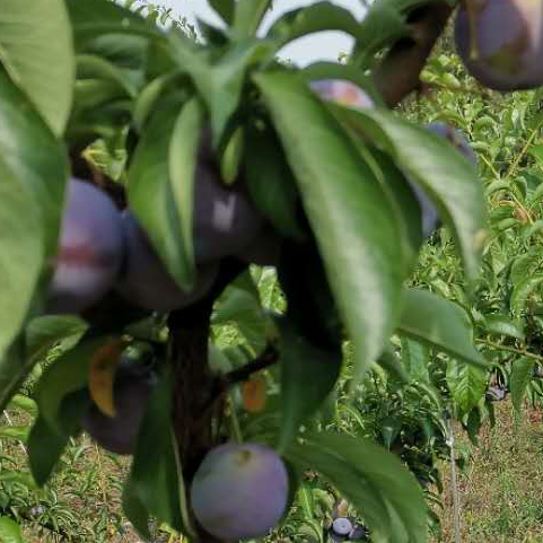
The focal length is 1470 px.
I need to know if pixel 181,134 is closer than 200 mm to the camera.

No

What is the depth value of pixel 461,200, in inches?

20.4 in

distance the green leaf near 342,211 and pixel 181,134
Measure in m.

0.058 m

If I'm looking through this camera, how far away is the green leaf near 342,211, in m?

0.483 m

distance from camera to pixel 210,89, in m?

0.476 m

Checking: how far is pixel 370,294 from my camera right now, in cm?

48.2 cm

